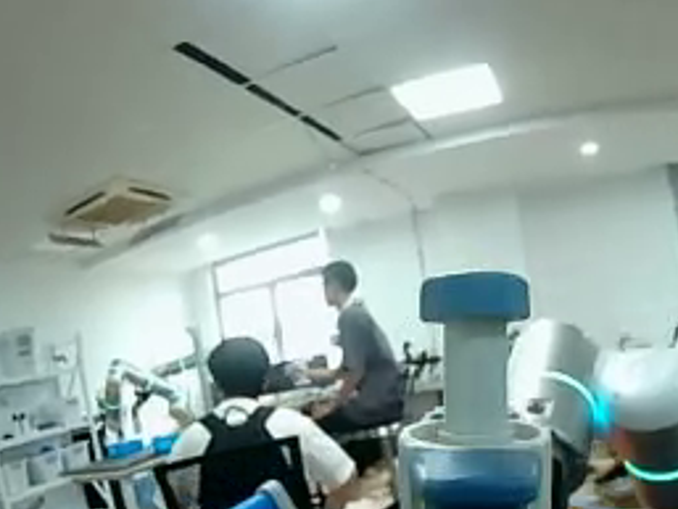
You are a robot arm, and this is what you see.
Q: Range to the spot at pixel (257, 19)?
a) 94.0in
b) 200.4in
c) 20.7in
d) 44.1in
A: a
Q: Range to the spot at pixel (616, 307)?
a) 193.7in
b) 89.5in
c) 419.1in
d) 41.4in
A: a
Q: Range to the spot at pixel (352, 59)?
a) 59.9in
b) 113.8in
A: b
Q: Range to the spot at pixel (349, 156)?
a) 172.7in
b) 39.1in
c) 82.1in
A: a
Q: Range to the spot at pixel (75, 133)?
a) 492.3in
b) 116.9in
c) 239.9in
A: b
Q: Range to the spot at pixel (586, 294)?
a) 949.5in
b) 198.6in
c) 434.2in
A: b
